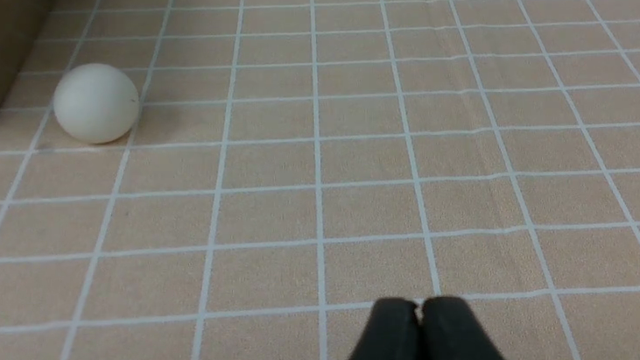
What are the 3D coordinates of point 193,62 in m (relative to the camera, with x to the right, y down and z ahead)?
(-0.076, -0.071, 0.487)

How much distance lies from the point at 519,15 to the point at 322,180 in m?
0.207

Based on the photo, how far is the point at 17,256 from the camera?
0.364 meters

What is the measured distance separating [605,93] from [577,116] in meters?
0.030

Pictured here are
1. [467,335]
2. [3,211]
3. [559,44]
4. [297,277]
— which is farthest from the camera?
[559,44]

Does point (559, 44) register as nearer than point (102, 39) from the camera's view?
Yes

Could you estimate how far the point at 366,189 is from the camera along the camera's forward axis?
0.384 meters

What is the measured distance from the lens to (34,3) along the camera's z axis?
0.494 m

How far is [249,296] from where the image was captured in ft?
1.099

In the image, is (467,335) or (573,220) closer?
(467,335)

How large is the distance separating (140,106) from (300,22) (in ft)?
0.416

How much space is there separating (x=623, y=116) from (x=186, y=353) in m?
0.258

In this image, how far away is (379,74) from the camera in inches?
18.28

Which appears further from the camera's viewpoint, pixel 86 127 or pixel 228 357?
pixel 86 127

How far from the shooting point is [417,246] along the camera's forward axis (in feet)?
1.153

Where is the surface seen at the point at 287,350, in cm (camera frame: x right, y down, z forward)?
(-1.2, 6.6, 31.2)

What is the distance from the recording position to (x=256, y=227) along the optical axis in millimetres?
368

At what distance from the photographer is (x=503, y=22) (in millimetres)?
506

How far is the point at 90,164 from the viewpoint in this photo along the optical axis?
1.358 feet

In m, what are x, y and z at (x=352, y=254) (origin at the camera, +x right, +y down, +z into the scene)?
(0.014, 0.033, 0.350)

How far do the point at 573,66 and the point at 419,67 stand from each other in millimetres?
91

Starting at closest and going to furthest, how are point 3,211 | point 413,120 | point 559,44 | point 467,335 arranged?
point 467,335
point 3,211
point 413,120
point 559,44

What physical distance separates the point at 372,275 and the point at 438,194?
0.203ft
